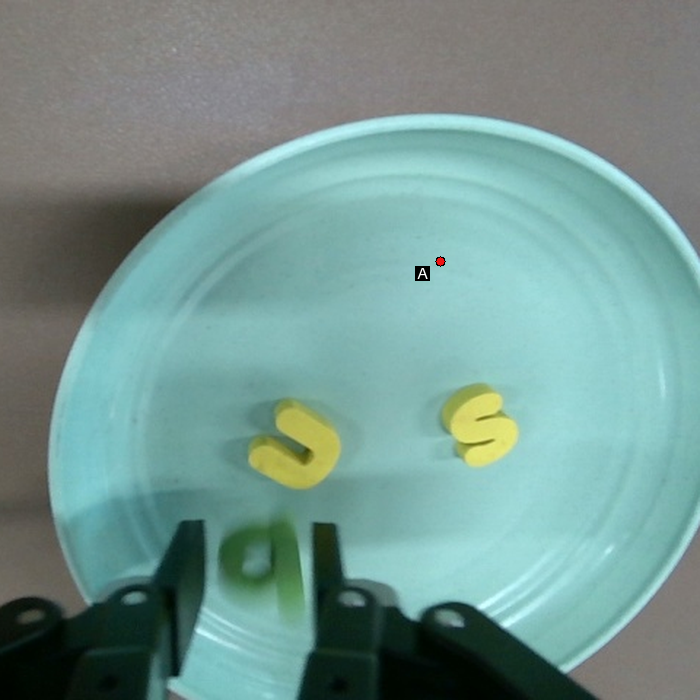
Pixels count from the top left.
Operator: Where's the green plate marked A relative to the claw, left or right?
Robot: Right
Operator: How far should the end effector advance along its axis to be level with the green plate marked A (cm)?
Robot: 1.2 cm
